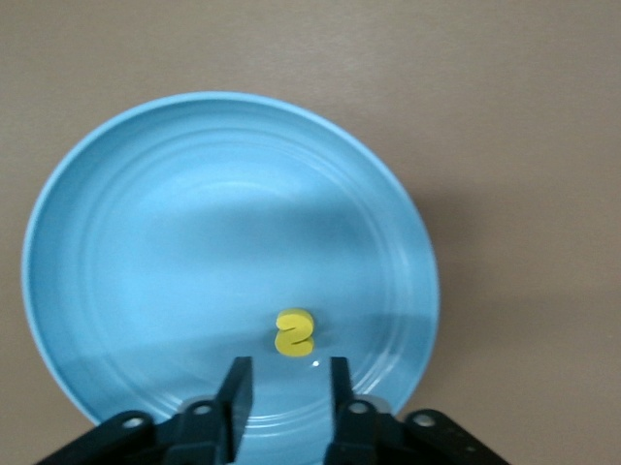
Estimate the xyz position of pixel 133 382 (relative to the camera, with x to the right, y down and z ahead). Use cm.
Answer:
(-9.8, 7.9, 20.3)

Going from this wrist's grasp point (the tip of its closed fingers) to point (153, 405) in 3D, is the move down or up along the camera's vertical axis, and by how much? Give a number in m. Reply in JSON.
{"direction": "down", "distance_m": 0.030}

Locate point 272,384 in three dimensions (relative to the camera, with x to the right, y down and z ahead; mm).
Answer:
(-22, 80, 204)

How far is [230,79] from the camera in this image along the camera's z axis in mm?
176

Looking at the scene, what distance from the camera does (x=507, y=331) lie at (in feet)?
0.661

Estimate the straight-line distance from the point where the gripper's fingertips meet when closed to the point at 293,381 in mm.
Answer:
41

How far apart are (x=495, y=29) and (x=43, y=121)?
21.8 centimetres

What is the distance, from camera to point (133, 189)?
0.595 ft

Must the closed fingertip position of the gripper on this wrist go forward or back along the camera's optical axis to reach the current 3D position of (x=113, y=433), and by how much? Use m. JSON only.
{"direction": "back", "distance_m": 0.061}

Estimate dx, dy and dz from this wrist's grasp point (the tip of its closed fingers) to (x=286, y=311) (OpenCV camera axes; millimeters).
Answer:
(-4, -24, 30)

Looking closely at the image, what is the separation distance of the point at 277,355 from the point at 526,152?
0.529 feet

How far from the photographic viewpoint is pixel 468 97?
0.573 feet

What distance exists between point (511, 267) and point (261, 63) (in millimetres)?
160

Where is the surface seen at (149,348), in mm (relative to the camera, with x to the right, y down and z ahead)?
(-88, 60, 202)

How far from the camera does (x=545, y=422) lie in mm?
214

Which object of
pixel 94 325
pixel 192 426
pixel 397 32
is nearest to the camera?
pixel 192 426

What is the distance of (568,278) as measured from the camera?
19.4 cm

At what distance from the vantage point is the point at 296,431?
202 mm

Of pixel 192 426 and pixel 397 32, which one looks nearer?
pixel 192 426

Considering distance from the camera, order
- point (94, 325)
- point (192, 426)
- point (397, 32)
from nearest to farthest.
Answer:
point (192, 426), point (397, 32), point (94, 325)

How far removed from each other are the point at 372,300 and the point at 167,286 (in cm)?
10.6

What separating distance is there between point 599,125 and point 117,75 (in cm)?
22.9

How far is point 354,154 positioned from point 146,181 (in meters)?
0.100

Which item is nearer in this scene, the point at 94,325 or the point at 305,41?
the point at 305,41

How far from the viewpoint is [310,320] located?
192 millimetres

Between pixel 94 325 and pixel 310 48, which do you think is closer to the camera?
pixel 310 48

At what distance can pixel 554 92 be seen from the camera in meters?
0.173
